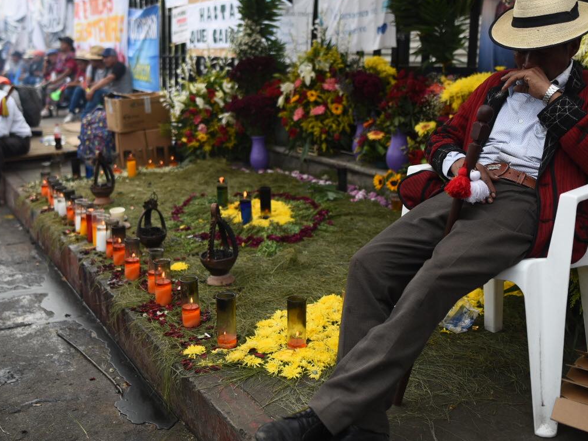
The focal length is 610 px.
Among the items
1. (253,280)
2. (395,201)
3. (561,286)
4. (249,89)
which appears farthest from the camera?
(249,89)

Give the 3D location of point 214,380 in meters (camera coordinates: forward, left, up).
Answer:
(2.60, 0.34, -0.68)

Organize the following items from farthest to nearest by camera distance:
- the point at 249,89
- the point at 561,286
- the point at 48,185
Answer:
1. the point at 249,89
2. the point at 48,185
3. the point at 561,286

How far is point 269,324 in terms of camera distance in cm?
307

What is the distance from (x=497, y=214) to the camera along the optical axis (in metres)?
2.35

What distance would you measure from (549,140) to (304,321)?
50.8 inches

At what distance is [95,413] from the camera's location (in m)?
2.84

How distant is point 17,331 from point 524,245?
9.79 ft

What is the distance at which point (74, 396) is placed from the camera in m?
2.99

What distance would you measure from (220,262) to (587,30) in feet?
7.15

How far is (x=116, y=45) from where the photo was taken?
12.4m

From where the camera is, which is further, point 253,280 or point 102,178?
point 102,178

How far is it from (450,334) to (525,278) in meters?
0.81

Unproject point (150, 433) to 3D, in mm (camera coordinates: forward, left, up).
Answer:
(2704, 635, -939)

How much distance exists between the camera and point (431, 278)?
2139 millimetres

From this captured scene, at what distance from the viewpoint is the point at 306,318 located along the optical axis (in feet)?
9.37

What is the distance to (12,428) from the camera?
8.88ft

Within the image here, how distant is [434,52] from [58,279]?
3.53 m

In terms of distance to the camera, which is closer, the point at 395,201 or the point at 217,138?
the point at 395,201

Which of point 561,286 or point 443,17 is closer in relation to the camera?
point 561,286

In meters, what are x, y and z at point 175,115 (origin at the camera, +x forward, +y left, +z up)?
(7.14, 1.41, 1.26)

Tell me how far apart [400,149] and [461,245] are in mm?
2970

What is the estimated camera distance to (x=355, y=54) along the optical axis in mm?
6315
